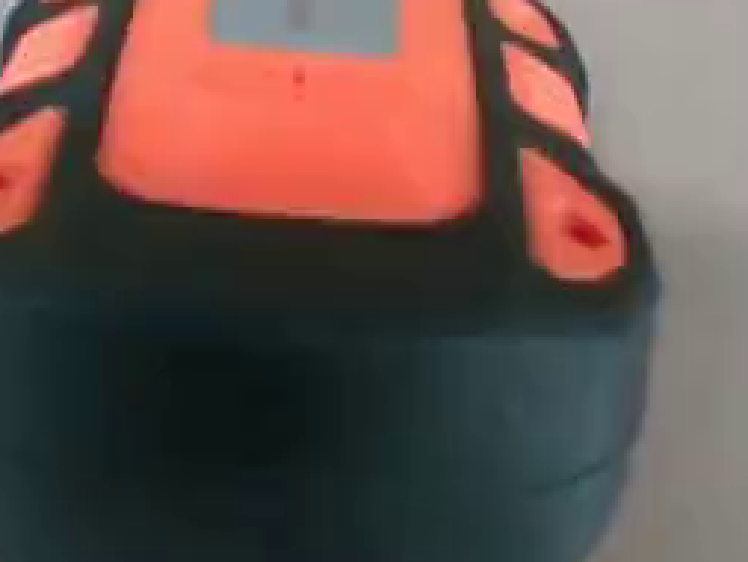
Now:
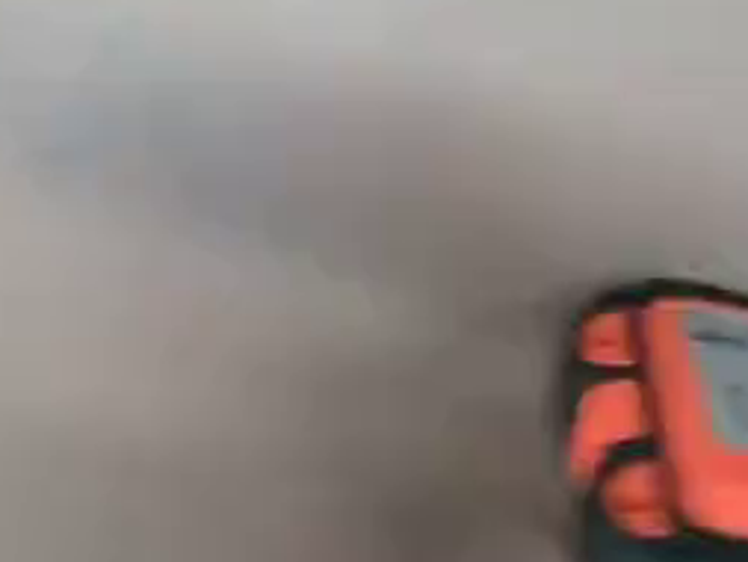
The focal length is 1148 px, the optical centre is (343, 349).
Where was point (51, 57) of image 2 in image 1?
out of view
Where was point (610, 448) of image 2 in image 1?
out of view
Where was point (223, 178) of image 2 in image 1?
out of view
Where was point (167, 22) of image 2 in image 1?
out of view
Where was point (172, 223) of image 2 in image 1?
out of view
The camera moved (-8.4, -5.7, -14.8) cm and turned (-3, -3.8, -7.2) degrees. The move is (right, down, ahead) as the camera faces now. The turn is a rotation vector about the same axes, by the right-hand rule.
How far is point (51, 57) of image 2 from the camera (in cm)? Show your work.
Same point in image 1: out of view, so can't triangulate
Depth by eye: about 30.1 cm
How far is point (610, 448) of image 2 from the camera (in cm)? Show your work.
Same point in image 1: out of view, so can't triangulate
Depth by eye: about 26.2 cm
